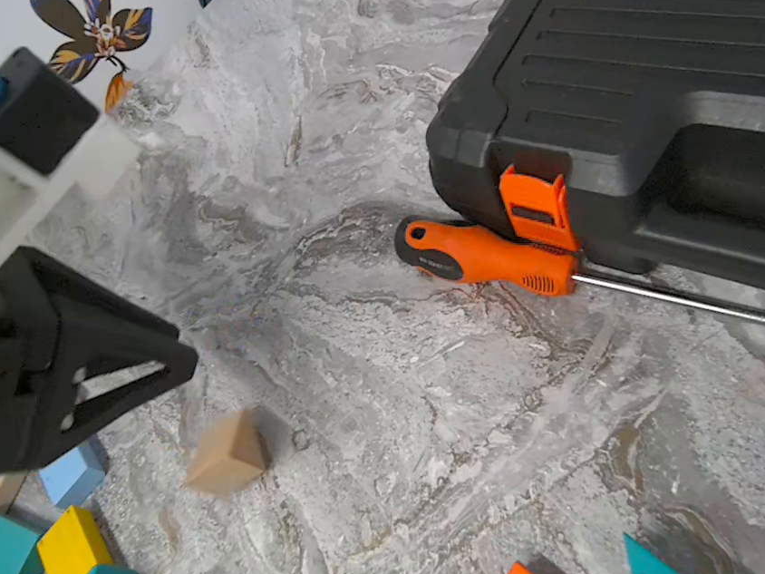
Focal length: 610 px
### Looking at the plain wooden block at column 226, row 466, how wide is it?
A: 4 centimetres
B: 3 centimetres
A

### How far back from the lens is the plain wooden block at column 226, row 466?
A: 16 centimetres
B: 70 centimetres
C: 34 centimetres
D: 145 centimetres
C

